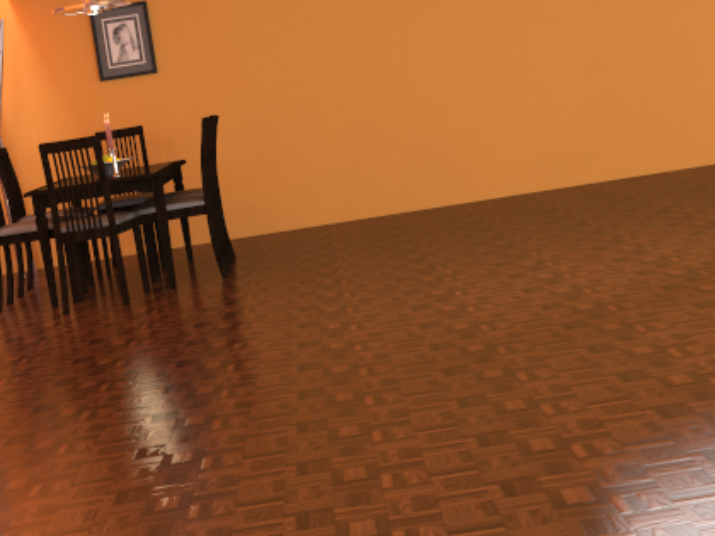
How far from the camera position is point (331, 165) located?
9477 mm

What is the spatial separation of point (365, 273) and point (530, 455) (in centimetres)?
355

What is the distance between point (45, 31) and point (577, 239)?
13.3ft

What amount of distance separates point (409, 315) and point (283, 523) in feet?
7.91

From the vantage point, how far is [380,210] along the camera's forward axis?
9.51 m

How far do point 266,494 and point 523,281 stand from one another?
2690 mm

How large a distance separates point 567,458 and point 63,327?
3.73 meters

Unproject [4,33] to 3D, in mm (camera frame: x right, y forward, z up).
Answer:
(-2209, 9302, 1465)

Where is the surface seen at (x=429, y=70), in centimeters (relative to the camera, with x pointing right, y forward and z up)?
(45, 942, 124)

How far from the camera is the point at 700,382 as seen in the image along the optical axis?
3780mm

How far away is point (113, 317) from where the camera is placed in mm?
6660

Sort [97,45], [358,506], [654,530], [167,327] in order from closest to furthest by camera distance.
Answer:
1. [654,530]
2. [358,506]
3. [167,327]
4. [97,45]

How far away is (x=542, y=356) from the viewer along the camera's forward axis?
4383 millimetres

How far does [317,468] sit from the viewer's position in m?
3.50

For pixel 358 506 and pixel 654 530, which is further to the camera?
pixel 358 506

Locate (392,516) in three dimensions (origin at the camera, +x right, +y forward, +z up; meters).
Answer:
(0.07, 3.04, -0.49)

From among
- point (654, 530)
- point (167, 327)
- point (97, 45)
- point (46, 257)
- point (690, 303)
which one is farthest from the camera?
point (97, 45)

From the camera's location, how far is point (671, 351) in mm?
4188

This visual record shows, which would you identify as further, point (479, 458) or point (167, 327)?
point (167, 327)

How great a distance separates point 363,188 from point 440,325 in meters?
4.40

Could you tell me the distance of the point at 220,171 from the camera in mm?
9449

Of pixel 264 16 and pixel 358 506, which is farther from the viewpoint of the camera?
pixel 264 16

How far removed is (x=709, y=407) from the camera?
3519mm
